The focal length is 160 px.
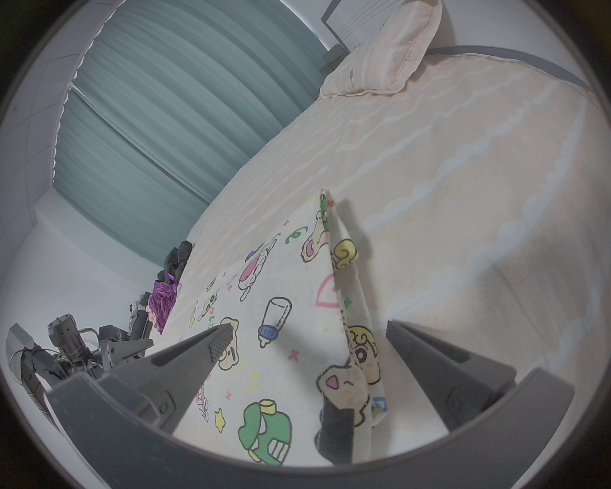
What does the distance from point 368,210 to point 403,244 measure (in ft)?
0.159

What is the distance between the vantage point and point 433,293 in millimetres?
80

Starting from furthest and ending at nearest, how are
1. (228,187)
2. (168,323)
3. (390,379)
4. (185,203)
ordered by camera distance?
1. (185,203)
2. (228,187)
3. (168,323)
4. (390,379)

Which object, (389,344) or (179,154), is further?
(179,154)

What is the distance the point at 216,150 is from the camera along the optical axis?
123.7cm

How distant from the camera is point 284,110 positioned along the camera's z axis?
1.121 m

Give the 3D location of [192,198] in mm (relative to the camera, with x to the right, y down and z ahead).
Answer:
(-1176, -485, 1483)

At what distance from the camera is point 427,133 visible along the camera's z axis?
138 millimetres

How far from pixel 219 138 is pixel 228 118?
7.62 inches

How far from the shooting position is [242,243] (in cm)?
29.7

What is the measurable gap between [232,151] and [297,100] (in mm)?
713

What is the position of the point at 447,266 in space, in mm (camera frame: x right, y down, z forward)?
(87, 13, 81)

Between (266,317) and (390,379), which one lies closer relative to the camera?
(390,379)

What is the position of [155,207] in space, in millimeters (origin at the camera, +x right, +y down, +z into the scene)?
(-1682, -426, 1430)

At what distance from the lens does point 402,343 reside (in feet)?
0.220

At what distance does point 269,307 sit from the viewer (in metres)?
0.097

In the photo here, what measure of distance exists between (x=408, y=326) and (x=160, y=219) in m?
2.322

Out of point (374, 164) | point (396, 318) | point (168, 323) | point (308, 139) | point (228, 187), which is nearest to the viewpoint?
point (396, 318)

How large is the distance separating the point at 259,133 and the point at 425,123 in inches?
56.70

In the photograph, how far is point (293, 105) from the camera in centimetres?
110.4

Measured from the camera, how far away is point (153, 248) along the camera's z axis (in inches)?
70.15

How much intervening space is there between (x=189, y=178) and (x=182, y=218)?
51.9cm

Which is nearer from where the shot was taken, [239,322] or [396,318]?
[396,318]
